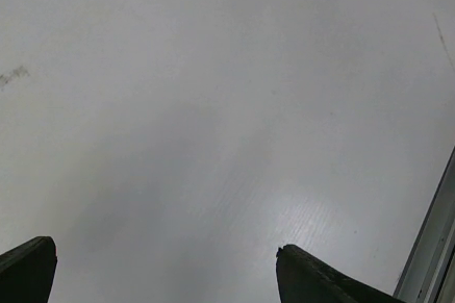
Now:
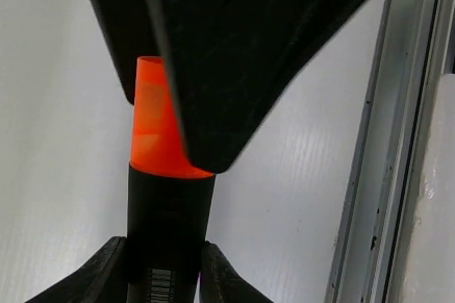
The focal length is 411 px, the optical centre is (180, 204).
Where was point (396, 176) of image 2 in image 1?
[451, 243]
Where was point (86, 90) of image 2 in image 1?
[250, 87]
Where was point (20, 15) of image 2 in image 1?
[218, 15]
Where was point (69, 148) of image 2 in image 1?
[224, 123]
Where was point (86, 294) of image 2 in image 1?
on the gripper
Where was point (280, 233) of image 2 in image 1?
[361, 253]
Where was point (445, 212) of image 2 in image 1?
out of view
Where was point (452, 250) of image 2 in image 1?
out of view
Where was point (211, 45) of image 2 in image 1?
moved
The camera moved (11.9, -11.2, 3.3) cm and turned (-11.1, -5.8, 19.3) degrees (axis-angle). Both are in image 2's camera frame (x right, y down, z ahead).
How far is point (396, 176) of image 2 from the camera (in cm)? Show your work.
Same point in image 1: (451, 243)
Lens distortion: too large to triangulate
Depth by eye ~ 33.8 cm
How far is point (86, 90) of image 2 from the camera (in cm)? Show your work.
Same point in image 1: (250, 87)
Lens distortion: small
Corrected for the turn = (250, 87) rotated by (11.1, 5.8, -19.3) degrees = (239, -33)
Parallax in x = 239 - 86 = 153 px
Pixels from centre = 239 - 180 = 59 px
Depth = (focal length * move right - pixels from centre * move ahead) / parallax = (411 * 11.9 - 59 * 3.3) / 153 = (4890.9 - 194.7) / 153 = 4696.2 / 153 = 30.7 cm
